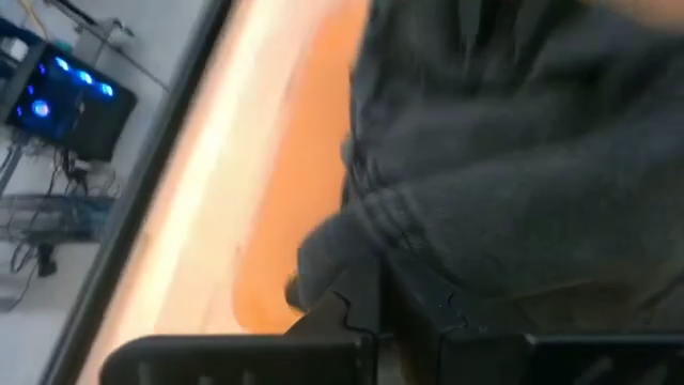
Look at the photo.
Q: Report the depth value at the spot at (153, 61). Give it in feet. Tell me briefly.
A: Close to 7.2ft.
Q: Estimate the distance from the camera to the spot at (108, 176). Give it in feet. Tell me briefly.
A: Its depth is about 6.6ft.
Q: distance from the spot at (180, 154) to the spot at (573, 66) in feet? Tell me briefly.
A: It's about 1.0ft.
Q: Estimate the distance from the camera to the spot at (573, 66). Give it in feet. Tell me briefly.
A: 0.4ft.
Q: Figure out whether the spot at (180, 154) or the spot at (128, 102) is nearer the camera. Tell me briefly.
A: The spot at (180, 154), it seems.
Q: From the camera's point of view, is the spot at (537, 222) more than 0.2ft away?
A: yes
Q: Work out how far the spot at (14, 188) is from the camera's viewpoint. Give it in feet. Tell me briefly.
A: Approximately 6.8ft.
